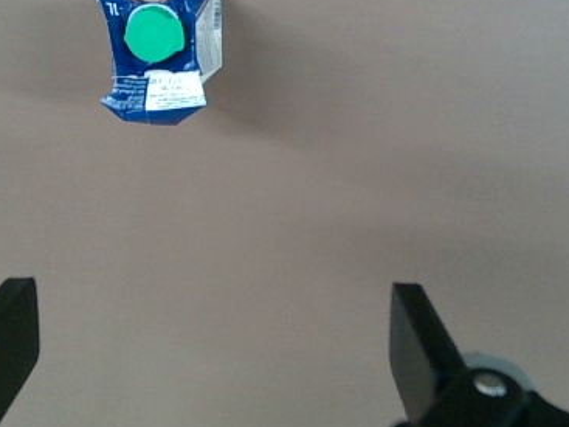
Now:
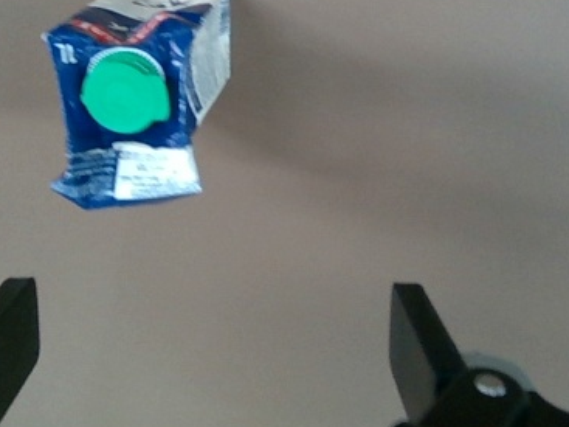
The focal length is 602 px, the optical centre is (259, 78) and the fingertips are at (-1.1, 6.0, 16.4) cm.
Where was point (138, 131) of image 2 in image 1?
[163, 59]
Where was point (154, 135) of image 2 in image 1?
[174, 63]
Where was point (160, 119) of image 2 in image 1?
[178, 50]
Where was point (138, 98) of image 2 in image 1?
[163, 35]
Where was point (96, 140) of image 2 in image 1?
[133, 69]
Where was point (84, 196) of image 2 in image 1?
[123, 109]
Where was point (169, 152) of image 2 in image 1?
[184, 75]
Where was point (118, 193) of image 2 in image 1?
[148, 106]
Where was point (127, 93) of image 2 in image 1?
[156, 32]
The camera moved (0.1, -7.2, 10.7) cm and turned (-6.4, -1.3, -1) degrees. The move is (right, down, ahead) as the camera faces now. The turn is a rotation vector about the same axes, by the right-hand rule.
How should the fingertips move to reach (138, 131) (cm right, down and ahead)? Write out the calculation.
Same point in image 1: (163, 59)
Lens distortion: small
Without the rotation = (163, 59) rotated by (6.4, 1.3, 1) degrees = (177, -10)
Parallax in y = -10 − 131 = -141 px
Pixels from centre = -10 − 78 = -88 px
Depth = (focal length × move down − pixels from centre × move ahead) / parallax = (602 × (-7.2) − (-88) × 10.7) / (-141) = (-4334.4 − (-941.6)) / (-141) = -3392.8 / (-141) = 24.1 cm
Right of the camera = (x − centre x) × depth / focal length = (138 − 259) × 24.1 / 602 = -4.8 cm
Down from the camera = (y − centre y) × depth / focal length = (131 − 78) × 24.1 / 602 = 2.1 cm
From the fingertips = (right, down, depth) − fingertips = (-4.8, 2.1, 24.1) − (-1.1, 6.0, 16.4) = (-3.7, -3.9, 7.7) cm
Between the fingers? no
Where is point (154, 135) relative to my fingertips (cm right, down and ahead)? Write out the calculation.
Same point in image 1: (174, 63)
Lens distortion: small
Without the rotation = (174, 63) rotated by (6.4, 1.3, 1) degrees = (188, -6)
Parallax in y = -6 − 135 = -141 px
Pixels from centre = -6 − 78 = -84 px
Depth = (focal length × move down − pixels from centre × move ahead) / parallax = (602 × (-7.2) − (-84) × 10.7) / (-141) = (-4334.4 − (-898.8)) / (-141) = -3435.6 / (-141) = 24.4 cm
Right of the camera = (x − centre x) × depth / focal length = (154 − 259) × 24.4 / 602 = -4.3 cm
Down from the camera = (y − centre y) × depth / focal length = (135 − 78) × 24.4 / 602 = 2.3 cm
From the fingertips = (right, down, depth) − fingertips = (-4.3, 2.3, 24.4) − (-1.1, 6.0, 16.4) = (-3.2, -3.7, 8.0) cm
Between the fingers? no
